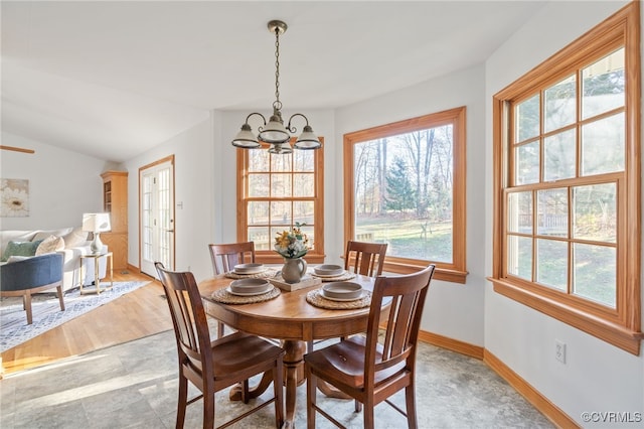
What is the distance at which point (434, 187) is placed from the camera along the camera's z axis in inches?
107

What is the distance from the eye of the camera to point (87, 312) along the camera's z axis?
3.55 meters

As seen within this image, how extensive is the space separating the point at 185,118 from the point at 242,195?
4.49ft

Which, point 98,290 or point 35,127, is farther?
point 35,127

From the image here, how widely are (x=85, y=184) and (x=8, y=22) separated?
571cm

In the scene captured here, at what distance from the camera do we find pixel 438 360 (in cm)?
238

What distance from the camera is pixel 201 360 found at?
52.6 inches

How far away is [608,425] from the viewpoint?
137 centimetres

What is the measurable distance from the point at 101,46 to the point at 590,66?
130 inches

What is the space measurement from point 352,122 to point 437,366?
252 cm

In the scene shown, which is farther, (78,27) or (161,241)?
(161,241)

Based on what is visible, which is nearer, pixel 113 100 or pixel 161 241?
pixel 113 100

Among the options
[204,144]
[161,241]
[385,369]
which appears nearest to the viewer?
[385,369]

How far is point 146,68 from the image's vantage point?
258 cm

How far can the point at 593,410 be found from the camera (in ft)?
4.76

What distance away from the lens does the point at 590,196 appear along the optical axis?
5.09ft

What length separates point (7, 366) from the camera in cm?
234

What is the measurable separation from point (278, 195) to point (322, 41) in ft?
5.85

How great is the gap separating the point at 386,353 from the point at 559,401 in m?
1.18

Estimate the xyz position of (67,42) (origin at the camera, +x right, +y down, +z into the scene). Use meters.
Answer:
(-1.97, -1.33, 2.22)

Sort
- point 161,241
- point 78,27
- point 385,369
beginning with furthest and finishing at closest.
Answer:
point 161,241 → point 78,27 → point 385,369

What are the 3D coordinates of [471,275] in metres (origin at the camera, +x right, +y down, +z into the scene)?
(1.28, 0.52, 2.46)

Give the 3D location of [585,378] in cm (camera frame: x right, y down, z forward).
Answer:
(138, 85, 150)
